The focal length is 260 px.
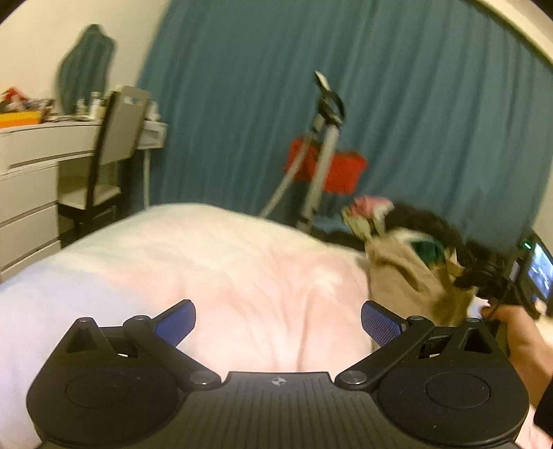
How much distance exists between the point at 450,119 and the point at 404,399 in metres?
1.750

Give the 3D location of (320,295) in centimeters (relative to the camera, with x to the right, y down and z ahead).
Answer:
(6.0, 8.2, 35.9)

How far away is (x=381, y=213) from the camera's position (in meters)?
1.184

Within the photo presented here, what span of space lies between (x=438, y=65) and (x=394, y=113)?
49.8 centimetres

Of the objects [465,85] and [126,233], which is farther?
[465,85]

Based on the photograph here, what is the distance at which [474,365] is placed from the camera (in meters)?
0.051

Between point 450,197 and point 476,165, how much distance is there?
0.989ft

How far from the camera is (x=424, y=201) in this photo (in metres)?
1.430

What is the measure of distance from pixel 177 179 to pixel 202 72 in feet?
2.552

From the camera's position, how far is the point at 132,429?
3.8 cm

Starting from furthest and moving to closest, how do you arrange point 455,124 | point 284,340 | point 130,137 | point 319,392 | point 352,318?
point 455,124 > point 130,137 > point 352,318 > point 284,340 > point 319,392

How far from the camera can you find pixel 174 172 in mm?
1657

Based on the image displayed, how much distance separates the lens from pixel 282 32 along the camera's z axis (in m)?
1.244

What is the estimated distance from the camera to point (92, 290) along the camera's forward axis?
9.12 inches

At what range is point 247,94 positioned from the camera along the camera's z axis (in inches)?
56.01

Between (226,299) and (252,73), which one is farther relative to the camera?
(252,73)

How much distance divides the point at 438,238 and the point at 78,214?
66.34 inches

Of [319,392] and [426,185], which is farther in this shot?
[426,185]

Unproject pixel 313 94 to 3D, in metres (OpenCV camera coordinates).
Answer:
(0.208, -0.853, 1.355)

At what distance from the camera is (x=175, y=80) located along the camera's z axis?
4.783 ft

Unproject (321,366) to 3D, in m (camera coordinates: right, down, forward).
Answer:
(0.044, 0.133, 0.241)

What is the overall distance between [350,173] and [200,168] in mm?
1001

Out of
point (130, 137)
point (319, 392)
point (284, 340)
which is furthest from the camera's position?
point (130, 137)
